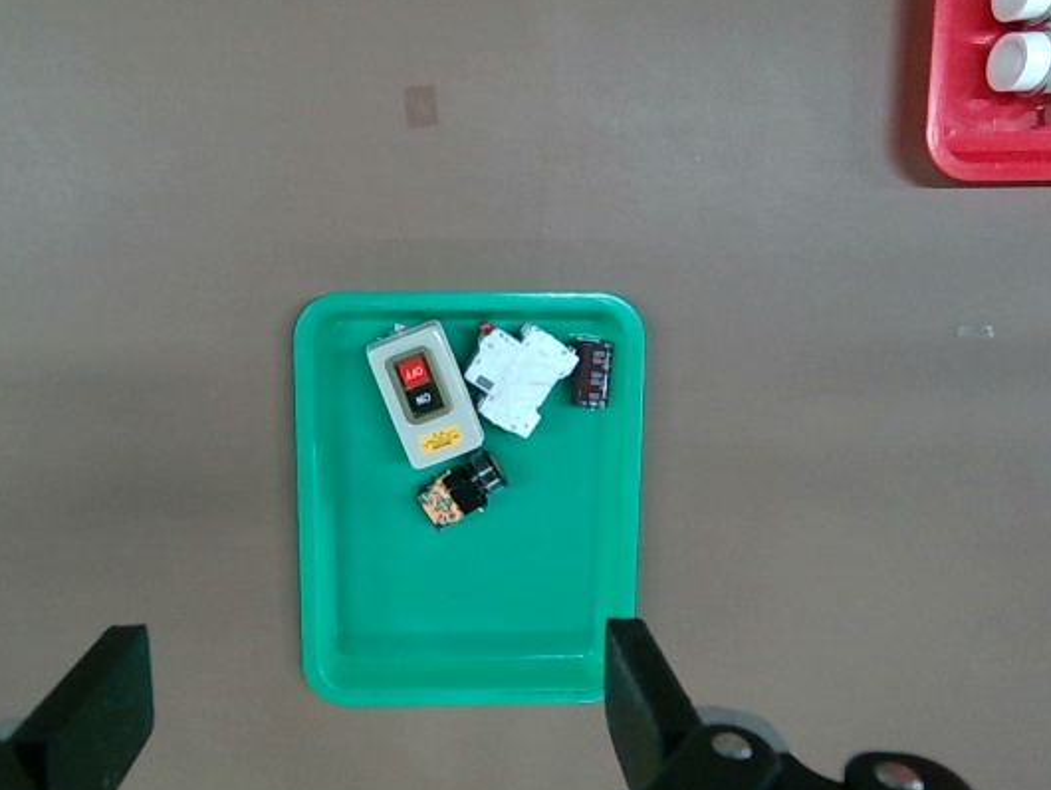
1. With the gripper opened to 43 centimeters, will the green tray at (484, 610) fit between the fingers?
Yes.
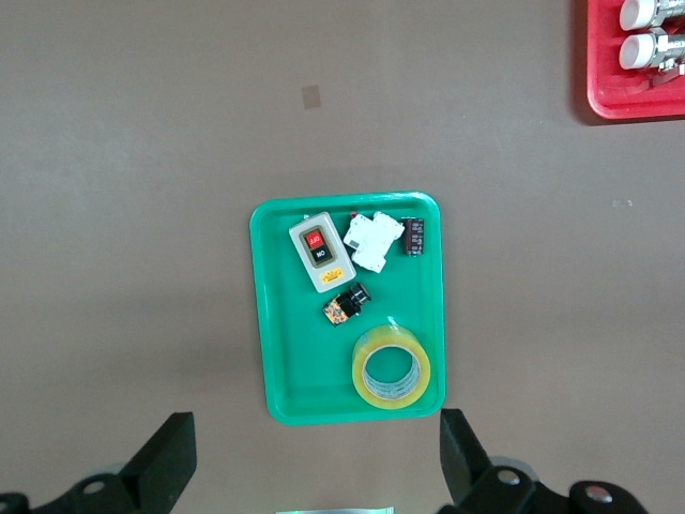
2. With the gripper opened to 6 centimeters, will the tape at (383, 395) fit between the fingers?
No.
